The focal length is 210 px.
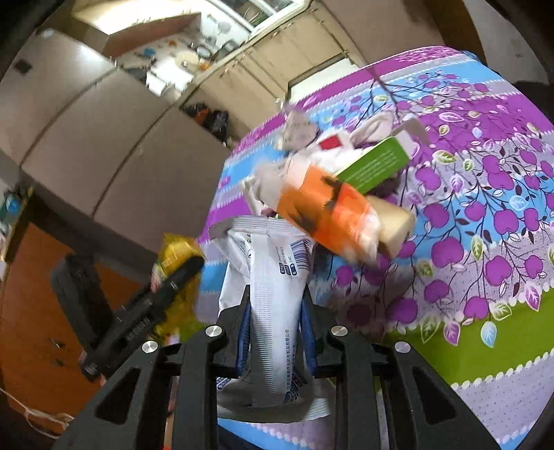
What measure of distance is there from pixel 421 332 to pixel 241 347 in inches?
5.12

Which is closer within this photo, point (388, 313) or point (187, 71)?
point (388, 313)

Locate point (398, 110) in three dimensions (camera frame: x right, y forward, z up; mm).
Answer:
(167, 219, 175)

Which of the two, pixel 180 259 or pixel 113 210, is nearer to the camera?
pixel 180 259

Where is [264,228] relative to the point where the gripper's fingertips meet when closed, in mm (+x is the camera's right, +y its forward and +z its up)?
(-9, 1, 41)

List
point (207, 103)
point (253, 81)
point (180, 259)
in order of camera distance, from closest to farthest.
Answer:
1. point (180, 259)
2. point (207, 103)
3. point (253, 81)

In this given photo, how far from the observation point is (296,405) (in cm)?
9.0

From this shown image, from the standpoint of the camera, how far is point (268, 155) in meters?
0.391

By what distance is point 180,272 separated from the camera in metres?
0.170

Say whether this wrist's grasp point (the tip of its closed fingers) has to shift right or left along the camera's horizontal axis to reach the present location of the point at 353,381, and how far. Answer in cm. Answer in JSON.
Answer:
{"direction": "right", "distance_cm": 2.1}

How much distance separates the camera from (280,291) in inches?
4.16

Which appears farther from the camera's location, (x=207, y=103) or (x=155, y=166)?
(x=207, y=103)

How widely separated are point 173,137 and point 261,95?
3.827ft

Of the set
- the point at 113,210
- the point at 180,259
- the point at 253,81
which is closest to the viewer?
the point at 180,259

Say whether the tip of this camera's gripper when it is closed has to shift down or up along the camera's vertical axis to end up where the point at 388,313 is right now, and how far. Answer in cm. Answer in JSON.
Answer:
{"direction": "down", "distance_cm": 2.3}

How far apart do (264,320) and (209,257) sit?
0.286 m

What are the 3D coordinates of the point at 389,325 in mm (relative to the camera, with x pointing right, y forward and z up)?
(86, 136, -68)

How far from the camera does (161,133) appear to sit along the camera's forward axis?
63.7 cm

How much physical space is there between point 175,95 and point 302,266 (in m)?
1.454

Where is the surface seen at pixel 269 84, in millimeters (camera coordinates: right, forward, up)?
(-69, 1696, 1494)

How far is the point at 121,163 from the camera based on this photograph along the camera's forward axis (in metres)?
0.507

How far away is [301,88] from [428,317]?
8.296 feet

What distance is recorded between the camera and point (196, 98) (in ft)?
3.353

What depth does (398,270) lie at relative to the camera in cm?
15.1

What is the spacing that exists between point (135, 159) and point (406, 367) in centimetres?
76.5

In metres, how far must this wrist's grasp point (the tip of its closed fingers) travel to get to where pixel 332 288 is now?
0.075

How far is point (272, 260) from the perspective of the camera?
0.115 m
